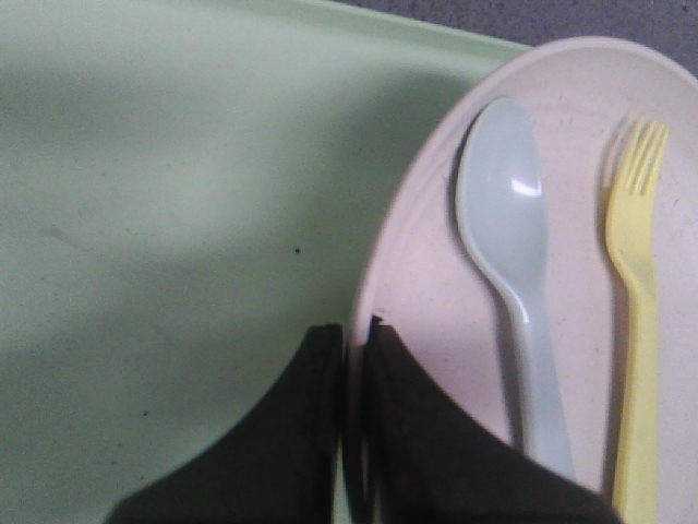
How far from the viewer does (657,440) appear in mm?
185

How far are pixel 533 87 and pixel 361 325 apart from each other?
97mm

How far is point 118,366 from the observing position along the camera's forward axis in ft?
0.50

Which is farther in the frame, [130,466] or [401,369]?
[130,466]

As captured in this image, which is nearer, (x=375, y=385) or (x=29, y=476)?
(x=375, y=385)

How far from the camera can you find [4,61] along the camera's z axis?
149 millimetres

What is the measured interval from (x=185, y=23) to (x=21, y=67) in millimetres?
53

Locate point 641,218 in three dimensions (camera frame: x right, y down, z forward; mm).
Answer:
(105, -7, 195)

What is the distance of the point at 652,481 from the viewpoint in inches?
7.17

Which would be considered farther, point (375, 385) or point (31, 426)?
point (31, 426)

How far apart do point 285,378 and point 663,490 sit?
0.570ft

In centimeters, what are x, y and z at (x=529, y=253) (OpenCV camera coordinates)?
(5.6, 0.5, 16.8)

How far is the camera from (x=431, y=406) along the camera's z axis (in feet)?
0.28

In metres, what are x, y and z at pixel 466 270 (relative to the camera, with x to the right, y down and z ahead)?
(0.035, 0.010, 0.160)

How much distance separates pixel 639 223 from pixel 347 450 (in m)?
0.14

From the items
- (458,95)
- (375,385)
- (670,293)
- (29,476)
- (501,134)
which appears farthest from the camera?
(458,95)

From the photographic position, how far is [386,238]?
133 mm

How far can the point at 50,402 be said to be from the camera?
14.1 cm

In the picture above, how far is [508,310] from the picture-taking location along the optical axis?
6.51 inches

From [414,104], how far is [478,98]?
83 millimetres

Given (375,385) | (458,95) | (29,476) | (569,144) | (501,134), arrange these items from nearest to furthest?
(375,385) < (29,476) < (501,134) < (569,144) < (458,95)

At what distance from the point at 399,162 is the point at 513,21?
0.411 feet

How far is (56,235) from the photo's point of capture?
14.9 centimetres
